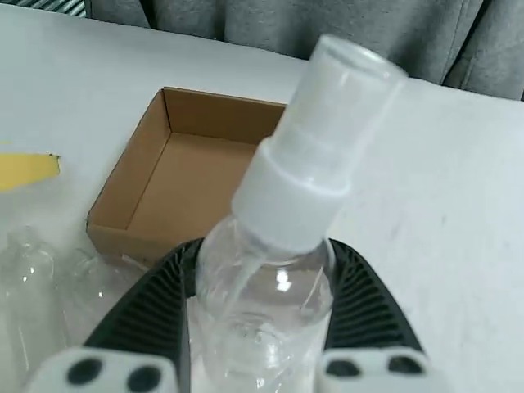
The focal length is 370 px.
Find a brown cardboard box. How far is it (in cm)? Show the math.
Pixel: (169, 187)
Opposite edges: (133, 257), (223, 95)
Span in the image = sqrt((223 - 133)^2 + (257 - 95)^2) = 185 px
Actual span: about 16.0 cm
Distance = focal length * actual span / span in the image = 370 * 16.0 / 185 = 32.0 cm
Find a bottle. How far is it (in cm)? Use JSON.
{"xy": [277, 291], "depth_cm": 11.6}
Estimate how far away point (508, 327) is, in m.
0.27
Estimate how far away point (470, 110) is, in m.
0.43
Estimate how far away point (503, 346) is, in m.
0.27
